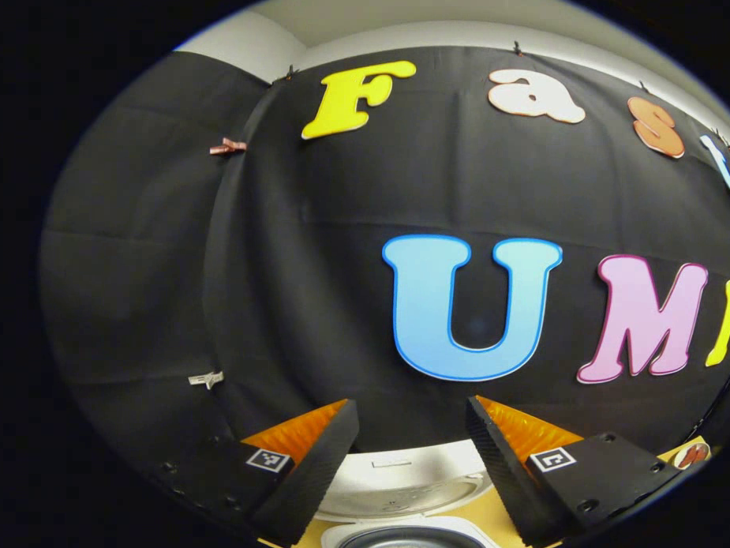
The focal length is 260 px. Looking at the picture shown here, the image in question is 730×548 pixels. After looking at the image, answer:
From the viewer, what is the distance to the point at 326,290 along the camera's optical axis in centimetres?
50.1

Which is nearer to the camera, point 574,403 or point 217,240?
point 574,403

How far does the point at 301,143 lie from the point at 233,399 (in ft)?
2.567

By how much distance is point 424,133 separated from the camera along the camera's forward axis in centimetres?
44.5

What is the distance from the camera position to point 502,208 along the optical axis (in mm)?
384

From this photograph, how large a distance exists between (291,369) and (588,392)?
0.637 meters

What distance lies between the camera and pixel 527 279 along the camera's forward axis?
1.198 feet

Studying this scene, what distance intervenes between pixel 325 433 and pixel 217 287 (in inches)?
23.25

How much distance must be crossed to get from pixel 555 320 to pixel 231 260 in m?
0.716

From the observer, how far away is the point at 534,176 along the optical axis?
0.358m

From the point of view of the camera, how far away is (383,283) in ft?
1.522

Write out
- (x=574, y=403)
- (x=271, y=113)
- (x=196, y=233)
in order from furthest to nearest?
(x=271, y=113) > (x=196, y=233) > (x=574, y=403)

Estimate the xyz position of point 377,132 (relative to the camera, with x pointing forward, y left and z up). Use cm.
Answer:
(48.5, -1.3, 36.1)

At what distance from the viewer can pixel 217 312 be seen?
1.846 ft

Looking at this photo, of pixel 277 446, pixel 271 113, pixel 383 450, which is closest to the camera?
pixel 277 446

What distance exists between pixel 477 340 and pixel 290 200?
1.672ft

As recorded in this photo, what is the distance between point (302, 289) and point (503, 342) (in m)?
0.404

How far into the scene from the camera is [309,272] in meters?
0.512

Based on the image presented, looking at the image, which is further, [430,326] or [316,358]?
[316,358]

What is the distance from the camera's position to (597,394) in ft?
0.905

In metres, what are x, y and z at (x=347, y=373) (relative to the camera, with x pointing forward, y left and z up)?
(0.473, 0.041, -0.224)

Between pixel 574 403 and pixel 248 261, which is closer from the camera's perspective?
pixel 574 403

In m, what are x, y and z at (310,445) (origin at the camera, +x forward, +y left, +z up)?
(0.086, 0.029, -0.085)
